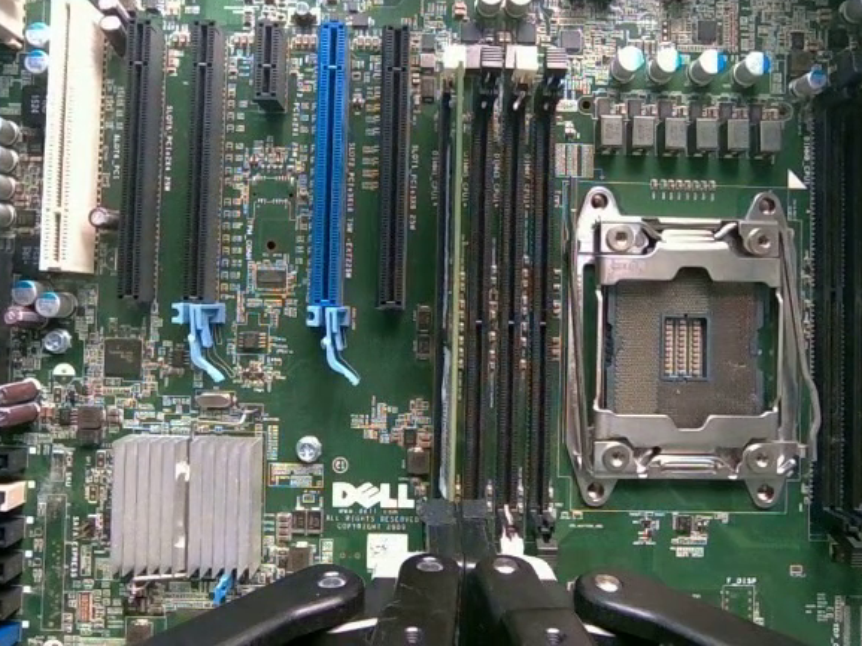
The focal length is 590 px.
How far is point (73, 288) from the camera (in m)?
0.191
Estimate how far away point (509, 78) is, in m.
0.188
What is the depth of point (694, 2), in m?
0.197
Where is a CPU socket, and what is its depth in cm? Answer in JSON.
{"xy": [685, 355], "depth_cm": 19.1}
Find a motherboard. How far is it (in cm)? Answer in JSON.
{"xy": [376, 234], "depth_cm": 19.4}
